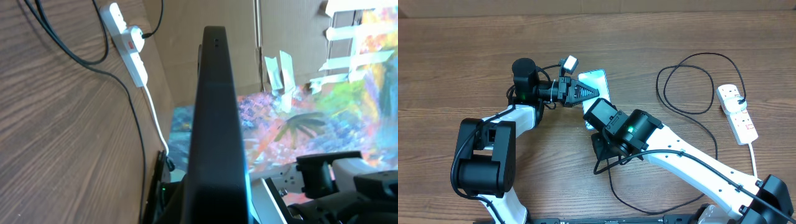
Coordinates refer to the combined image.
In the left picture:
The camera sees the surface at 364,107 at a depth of 42 inches.
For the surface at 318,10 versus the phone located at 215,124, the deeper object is the surface at 318,10.
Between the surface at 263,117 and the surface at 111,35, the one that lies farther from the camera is the surface at 263,117.
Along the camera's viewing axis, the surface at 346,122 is 44 inches out.
